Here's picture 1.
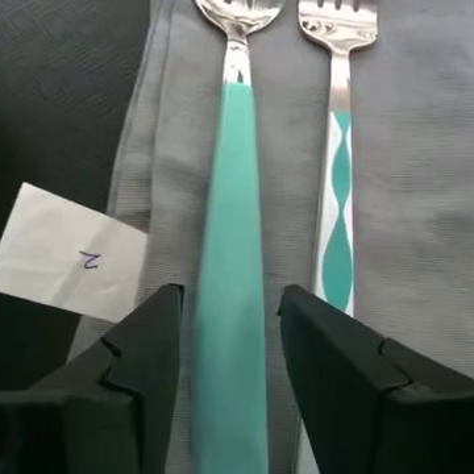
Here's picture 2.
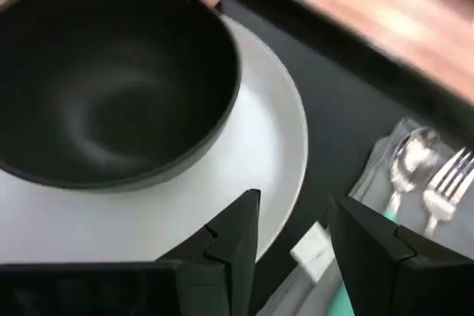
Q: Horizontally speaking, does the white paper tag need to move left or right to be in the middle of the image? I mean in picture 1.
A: Right.
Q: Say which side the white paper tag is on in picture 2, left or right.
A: Right.
